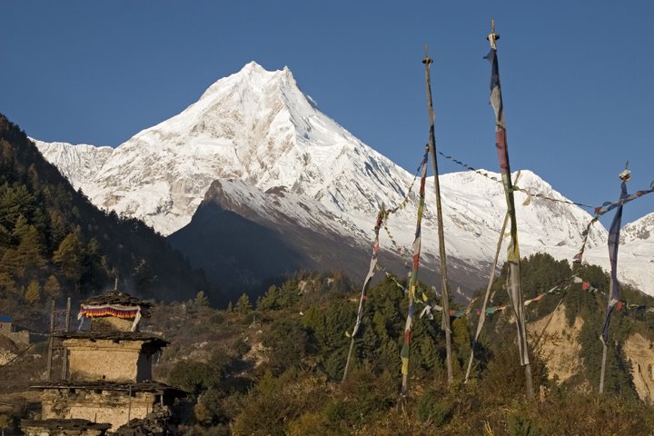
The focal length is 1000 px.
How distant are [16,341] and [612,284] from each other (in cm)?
4746

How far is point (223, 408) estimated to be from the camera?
5228 cm

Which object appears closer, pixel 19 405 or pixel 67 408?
pixel 67 408

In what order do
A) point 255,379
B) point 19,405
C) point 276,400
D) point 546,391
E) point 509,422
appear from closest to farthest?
point 509,422 < point 546,391 < point 276,400 < point 19,405 < point 255,379

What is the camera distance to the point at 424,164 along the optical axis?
34688 millimetres

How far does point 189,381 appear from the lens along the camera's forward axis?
55.0 m

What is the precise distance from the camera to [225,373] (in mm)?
60562

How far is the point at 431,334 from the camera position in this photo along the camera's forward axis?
219 ft

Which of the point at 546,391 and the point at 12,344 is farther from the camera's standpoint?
the point at 12,344

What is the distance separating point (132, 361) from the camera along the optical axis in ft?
92.3

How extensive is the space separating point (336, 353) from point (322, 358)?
1.47m

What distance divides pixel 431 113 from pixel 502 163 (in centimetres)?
595

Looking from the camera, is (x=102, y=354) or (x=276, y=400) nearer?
(x=102, y=354)

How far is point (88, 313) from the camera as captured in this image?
29000 mm

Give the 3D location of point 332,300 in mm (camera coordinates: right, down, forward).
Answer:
(448, 6231, 75750)

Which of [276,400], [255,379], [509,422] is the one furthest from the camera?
[255,379]

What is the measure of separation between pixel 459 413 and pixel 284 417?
26.7 ft

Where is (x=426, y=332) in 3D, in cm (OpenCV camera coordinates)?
(638, 737, 6412)

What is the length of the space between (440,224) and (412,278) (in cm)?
222

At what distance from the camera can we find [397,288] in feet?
248

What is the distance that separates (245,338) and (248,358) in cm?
411

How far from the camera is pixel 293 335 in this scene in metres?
64.5

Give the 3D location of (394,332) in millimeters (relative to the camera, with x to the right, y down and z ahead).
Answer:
(4656, 7905, 68750)
